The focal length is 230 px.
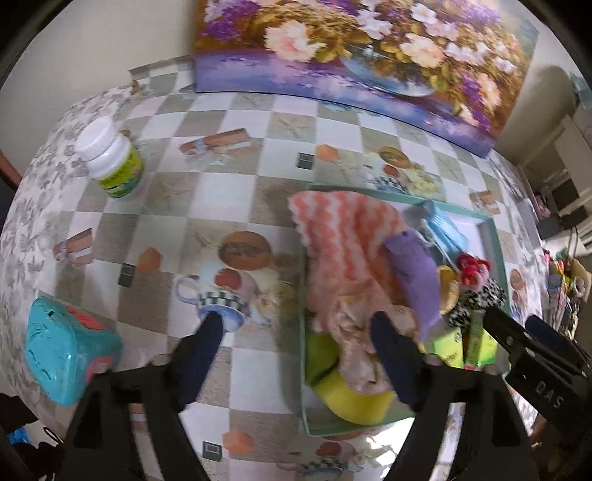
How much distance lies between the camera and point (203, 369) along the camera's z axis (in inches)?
3.16

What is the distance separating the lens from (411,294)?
173 millimetres

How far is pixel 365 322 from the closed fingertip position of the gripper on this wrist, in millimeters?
49

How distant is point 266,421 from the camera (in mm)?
170

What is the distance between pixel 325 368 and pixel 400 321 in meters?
0.076

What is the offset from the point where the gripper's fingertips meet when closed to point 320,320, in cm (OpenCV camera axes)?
(1.9, 1.4, 3.1)

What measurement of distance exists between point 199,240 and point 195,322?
0.268 feet

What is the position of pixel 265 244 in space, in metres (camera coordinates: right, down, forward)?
(-0.029, -0.010, 0.223)

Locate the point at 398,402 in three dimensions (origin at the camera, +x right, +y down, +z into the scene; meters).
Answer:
(0.109, 0.157, 0.184)

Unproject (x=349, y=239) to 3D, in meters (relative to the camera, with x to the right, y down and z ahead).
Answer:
(0.045, -0.012, 0.182)

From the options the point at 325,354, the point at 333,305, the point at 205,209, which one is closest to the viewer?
the point at 333,305

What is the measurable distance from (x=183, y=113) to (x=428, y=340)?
45.3 cm

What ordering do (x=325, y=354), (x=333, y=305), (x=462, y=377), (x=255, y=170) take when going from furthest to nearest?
(x=255, y=170)
(x=325, y=354)
(x=333, y=305)
(x=462, y=377)

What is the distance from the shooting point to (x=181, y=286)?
0.657 ft

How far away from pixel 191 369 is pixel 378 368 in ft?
0.384

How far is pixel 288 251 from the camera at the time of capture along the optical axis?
223 millimetres

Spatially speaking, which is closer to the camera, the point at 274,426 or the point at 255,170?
the point at 274,426

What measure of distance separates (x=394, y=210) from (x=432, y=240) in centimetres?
6.9

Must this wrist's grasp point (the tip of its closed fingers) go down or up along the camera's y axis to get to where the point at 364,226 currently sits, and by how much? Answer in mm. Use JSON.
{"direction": "up", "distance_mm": 58}

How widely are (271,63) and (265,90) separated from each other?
1.92 inches

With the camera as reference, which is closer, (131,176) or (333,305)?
(333,305)

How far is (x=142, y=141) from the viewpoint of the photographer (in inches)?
9.81

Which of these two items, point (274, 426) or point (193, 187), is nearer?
point (274, 426)

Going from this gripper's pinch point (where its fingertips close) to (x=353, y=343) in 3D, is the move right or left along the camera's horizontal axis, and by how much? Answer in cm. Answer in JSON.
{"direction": "right", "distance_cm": 3.9}

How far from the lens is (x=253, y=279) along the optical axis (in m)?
0.211

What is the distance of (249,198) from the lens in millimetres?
237

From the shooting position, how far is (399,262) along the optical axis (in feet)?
0.579
